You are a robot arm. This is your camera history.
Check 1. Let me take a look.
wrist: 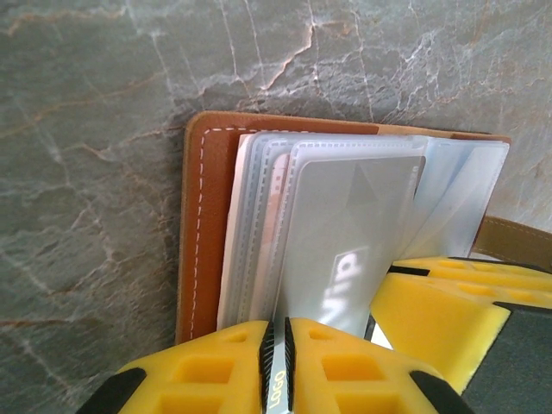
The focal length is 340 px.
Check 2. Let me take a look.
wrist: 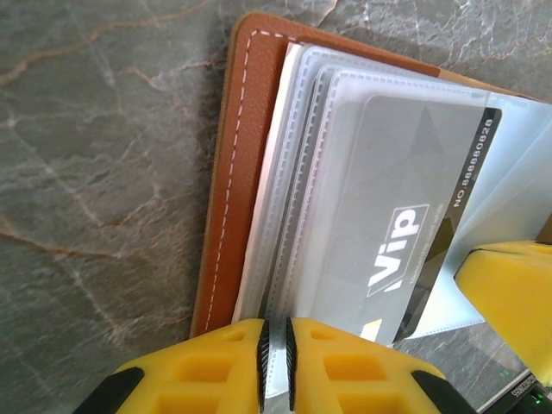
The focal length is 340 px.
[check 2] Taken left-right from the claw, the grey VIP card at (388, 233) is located 0.03 m to the right.
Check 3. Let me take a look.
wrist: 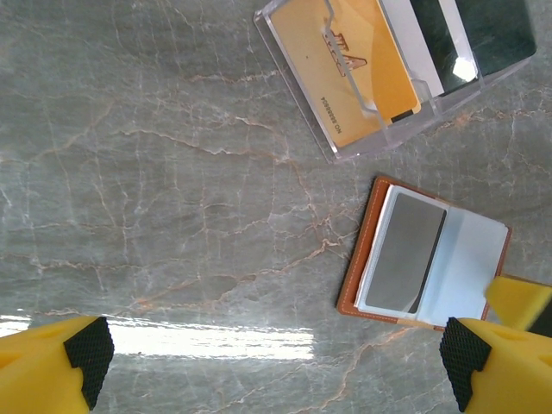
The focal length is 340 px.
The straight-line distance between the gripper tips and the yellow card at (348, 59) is 0.16 m.
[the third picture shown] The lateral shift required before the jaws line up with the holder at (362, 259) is 0.06 m to the right.
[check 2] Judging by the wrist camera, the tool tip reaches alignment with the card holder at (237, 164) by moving up.
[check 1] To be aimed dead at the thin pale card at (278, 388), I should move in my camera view down.
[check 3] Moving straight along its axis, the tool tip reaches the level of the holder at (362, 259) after 0.14 m.
